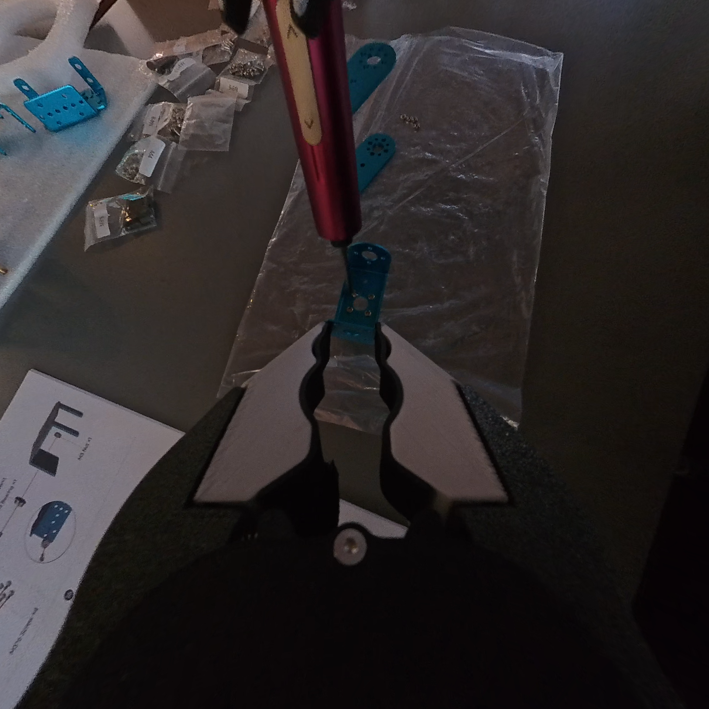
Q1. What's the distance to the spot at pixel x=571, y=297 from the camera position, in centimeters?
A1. 17.6 cm.

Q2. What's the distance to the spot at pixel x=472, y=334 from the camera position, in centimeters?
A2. 17.8 cm.

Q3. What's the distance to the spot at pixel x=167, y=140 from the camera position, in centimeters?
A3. 23.6 cm.

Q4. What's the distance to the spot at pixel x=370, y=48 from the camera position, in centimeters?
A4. 16.8 cm.

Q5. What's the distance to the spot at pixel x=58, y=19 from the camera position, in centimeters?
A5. 27.7 cm.

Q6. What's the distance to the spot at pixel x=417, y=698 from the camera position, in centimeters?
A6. 3.7 cm.

